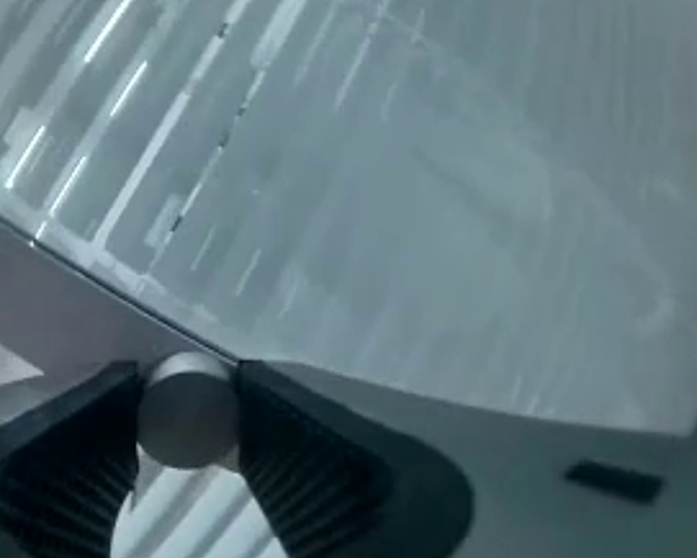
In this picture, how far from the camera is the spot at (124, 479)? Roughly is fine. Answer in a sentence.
I'd say 4 inches.
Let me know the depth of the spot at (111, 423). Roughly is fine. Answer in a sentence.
It's about 4 inches away.
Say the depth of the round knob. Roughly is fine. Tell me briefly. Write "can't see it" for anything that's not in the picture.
4 inches from the camera.
